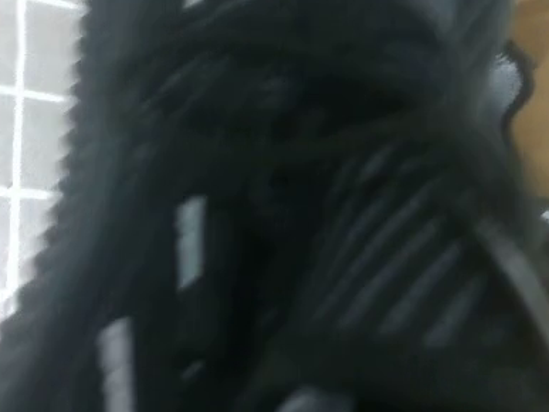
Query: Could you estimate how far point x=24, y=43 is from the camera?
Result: 40.6 centimeters
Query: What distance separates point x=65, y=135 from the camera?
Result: 41.3 centimeters
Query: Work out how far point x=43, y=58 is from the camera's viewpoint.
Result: 41.1 centimeters
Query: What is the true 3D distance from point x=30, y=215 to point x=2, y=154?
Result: 3.2 centimeters
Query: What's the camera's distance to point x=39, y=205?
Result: 40.5 centimeters
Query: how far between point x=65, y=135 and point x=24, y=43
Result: 4.8 centimeters
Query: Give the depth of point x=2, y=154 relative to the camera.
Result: 39.5 centimeters
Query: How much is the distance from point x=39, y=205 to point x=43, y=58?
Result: 7.2 centimeters
